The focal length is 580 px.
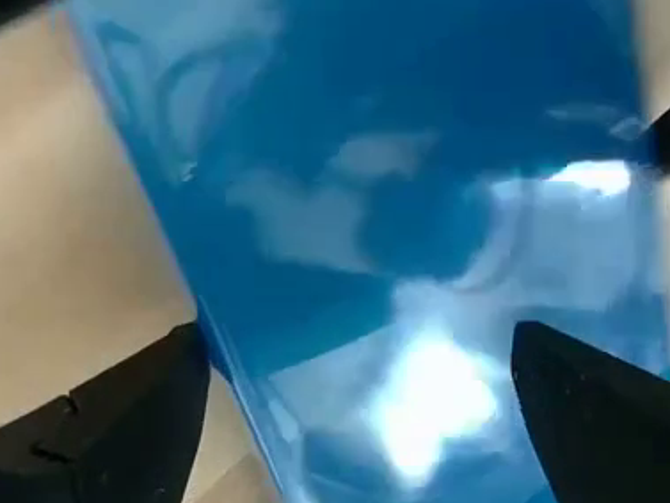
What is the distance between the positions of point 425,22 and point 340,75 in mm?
27

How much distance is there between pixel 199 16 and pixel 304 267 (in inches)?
2.28

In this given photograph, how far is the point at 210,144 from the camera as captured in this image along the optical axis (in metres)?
0.118

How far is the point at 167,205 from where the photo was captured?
117 millimetres

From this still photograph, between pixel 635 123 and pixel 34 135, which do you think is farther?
pixel 635 123

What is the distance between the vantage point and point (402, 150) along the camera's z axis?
0.459 feet

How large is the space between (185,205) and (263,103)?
1.07 inches

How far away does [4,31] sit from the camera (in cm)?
10.0

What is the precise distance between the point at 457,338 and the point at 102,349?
0.093 metres

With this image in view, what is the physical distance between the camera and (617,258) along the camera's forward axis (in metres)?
0.185

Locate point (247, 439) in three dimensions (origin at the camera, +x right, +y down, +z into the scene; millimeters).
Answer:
(-21, 45, 138)

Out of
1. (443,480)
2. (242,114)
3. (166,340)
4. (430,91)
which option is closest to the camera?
(166,340)

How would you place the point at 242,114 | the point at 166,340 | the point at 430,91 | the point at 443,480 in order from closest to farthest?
the point at 166,340 → the point at 242,114 → the point at 430,91 → the point at 443,480

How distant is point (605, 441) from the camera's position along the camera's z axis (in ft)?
0.260

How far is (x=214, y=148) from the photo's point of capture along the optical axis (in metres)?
0.119

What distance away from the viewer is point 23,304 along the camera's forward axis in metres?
0.108

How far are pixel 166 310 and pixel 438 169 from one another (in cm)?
7.4

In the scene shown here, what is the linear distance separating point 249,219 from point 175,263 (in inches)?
0.73

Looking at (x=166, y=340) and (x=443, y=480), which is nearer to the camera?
(x=166, y=340)

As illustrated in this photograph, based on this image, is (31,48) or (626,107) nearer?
(31,48)

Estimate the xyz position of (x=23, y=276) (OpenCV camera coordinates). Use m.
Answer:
(-0.060, 0.005, 0.107)

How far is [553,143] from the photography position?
0.535 ft

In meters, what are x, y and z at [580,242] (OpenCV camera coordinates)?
(0.073, -0.003, 0.175)
